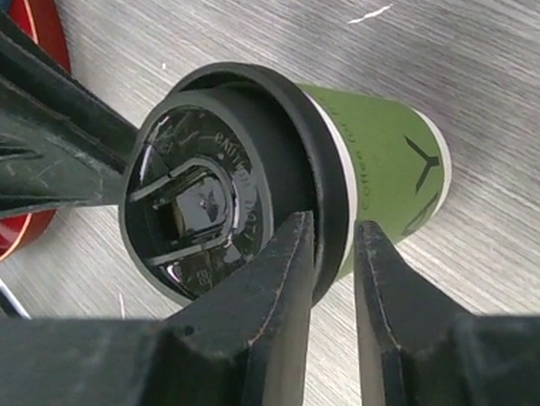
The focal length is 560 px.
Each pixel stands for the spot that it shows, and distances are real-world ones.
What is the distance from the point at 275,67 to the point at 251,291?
230 millimetres

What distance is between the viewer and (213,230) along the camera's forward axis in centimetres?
17.5

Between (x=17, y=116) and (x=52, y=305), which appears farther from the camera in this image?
(x=52, y=305)

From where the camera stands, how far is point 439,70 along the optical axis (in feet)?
0.793

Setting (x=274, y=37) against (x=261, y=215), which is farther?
(x=274, y=37)

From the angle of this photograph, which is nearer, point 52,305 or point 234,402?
point 234,402

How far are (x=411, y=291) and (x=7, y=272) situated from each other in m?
0.549

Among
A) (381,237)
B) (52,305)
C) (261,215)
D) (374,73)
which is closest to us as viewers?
(381,237)

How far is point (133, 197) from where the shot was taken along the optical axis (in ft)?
0.633

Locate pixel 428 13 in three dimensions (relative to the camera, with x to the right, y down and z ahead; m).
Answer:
(0.071, -0.086, 0.241)

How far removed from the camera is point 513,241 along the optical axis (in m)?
0.231

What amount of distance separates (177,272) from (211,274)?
16mm

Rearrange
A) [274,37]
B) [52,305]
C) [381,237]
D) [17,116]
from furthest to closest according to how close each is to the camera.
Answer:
1. [52,305]
2. [274,37]
3. [17,116]
4. [381,237]

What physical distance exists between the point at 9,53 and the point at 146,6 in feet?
0.663

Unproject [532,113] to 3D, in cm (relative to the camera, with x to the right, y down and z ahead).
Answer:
(10.8, -3.7, 21.7)

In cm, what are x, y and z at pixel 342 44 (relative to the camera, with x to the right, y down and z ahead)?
(3.7, -8.0, 27.5)

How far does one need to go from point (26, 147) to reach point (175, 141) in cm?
4.8

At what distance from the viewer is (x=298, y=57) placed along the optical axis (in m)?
0.295

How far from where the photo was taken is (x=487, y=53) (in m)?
0.226

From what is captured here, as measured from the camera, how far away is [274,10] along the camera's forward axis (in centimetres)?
30.2

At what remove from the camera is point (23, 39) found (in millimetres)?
196

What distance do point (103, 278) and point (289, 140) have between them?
332 mm

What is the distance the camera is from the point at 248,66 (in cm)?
17.2
